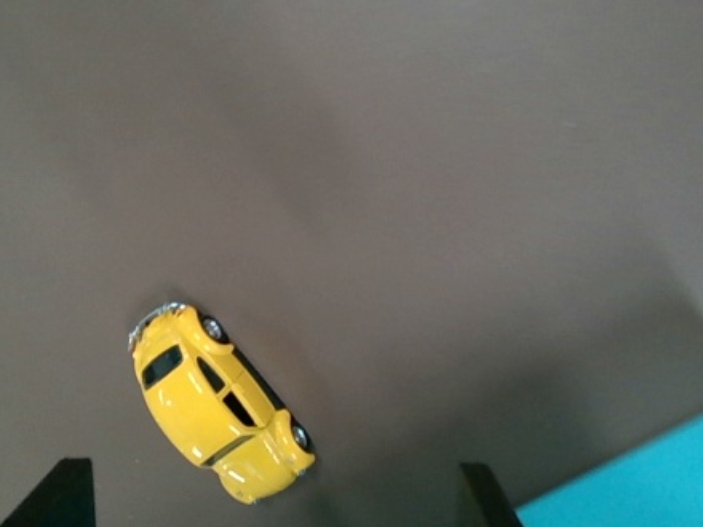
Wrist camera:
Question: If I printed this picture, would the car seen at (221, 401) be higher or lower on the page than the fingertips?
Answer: Higher

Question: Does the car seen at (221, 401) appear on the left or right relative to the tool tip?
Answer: Left

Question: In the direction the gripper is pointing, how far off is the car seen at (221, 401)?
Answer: 10.9 centimeters

